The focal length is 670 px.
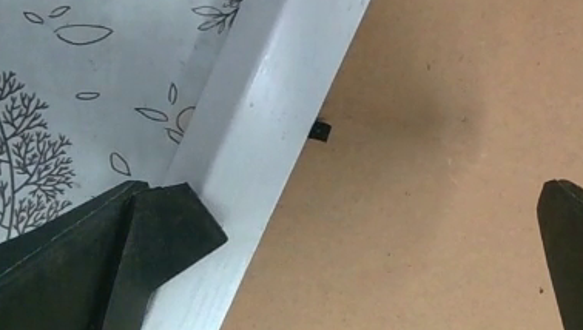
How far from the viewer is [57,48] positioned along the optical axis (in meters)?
0.15

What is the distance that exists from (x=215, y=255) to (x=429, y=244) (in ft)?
0.21

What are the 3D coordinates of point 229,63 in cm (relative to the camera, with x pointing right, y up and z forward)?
(-1.4, 2.3, 15.0)

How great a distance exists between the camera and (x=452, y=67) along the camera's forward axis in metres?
0.16

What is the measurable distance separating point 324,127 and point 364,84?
14mm

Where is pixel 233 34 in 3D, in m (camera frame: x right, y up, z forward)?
(-0.013, 0.030, 0.153)

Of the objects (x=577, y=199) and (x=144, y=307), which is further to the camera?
(x=144, y=307)

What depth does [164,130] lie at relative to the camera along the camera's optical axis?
16.1cm

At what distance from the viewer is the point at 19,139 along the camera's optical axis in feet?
0.50

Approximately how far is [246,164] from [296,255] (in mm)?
40

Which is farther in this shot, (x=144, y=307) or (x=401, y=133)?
(x=401, y=133)

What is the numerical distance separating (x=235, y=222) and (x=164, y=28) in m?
0.05

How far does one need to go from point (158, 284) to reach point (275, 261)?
3.5cm

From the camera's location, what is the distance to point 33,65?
146mm

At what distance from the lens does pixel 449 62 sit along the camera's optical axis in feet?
0.53

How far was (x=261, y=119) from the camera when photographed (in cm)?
14.0

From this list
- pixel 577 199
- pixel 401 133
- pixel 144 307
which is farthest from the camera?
pixel 401 133

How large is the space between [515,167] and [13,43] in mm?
130

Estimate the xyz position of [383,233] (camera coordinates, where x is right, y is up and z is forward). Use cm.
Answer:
(2.5, -1.8, 17.8)

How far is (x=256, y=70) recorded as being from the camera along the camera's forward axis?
0.448 ft

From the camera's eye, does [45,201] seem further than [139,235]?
Yes

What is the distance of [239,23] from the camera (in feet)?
0.49

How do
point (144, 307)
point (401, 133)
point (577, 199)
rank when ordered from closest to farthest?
point (577, 199) < point (144, 307) < point (401, 133)
